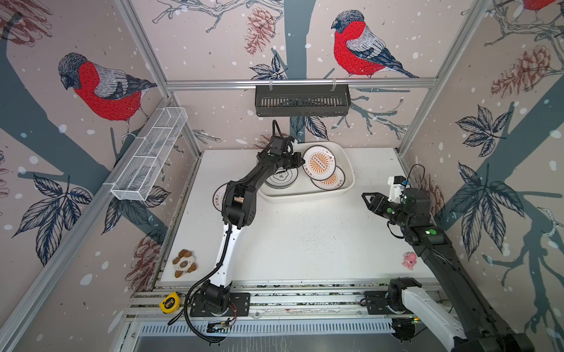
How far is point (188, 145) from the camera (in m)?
1.199
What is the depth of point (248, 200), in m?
0.640
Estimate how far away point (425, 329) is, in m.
0.699
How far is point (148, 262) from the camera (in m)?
0.856
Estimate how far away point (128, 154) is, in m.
0.727
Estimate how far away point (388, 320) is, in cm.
71.8
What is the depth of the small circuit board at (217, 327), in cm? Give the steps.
Endpoints: (206, 327), (228, 327)
Physical size ≈ 7.8 cm
Size in the image = 228 - 206 = 22 px
Focal length ≈ 210 px
Depth = focal length × physical size / size in the image = 210 × 7.8 / 22 = 74.5 cm
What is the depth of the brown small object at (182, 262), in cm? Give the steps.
Endpoints: (179, 252), (186, 273)
Physical size ≈ 8.7 cm
Size in the image = √((186 - 179)² + (273 - 252)²) = 22 px
Depth = focal length × physical size / size in the image = 210 × 8.7 / 22 = 83.0 cm
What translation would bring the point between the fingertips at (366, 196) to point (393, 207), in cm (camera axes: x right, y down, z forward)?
4.0, 1.9, -12.2
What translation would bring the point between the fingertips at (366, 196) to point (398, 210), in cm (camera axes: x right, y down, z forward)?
5.0, 2.5, -13.4
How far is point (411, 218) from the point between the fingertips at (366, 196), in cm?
21.6
